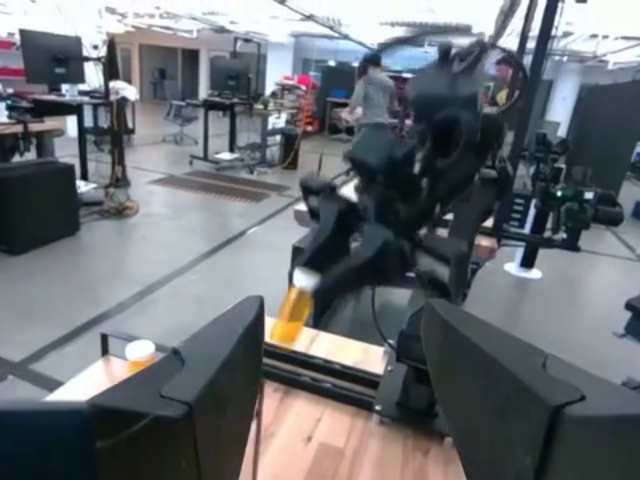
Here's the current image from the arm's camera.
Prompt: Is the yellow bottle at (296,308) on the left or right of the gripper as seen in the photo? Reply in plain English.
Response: Left, as far as I can tell.

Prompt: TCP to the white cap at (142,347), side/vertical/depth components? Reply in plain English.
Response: 0.178 meters to the left, 0.184 meters down and 0.265 meters forward, relative to the hand.

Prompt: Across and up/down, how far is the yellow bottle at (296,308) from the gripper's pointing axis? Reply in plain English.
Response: The alignment correction needed for the yellow bottle at (296,308) in gripper coordinates is 0.023 meters to the left and 0.107 meters down.

